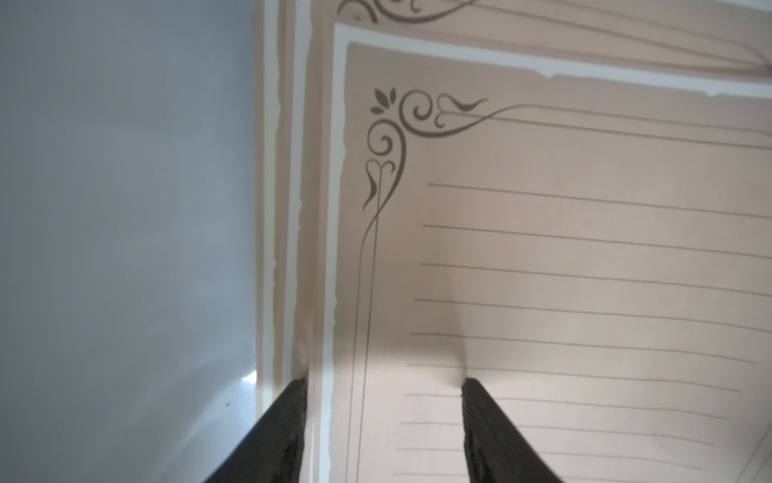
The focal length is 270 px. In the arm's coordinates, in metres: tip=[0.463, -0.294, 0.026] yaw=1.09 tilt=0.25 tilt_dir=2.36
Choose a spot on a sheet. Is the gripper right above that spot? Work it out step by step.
Sheet: at (545, 254)
Spot straight below the gripper: (384, 393)
Offset right in the image ≈ 0.051 m
Offset up in the image ≈ 0.047 m
Image right, in the arm's axes = (cos(yaw), sin(yaw)) = (cos(1.09), sin(1.09)) = (0.462, 0.887)
Image up, in the arm's axes = (-sin(yaw), cos(yaw)) = (-0.887, 0.462)
Move = offset right · image right + offset up · image up = 0.051 · (0.462, 0.887) + 0.047 · (-0.887, 0.462) = (-0.018, 0.067) m
Target = tip + move = (0.463, -0.294) + (-0.018, 0.067) = (0.445, -0.227) m
Length of the move = √((-0.018)² + 0.067²) = 0.069 m
Lined up (within 0.02 m)? 0.069 ≥ 0.02, so no
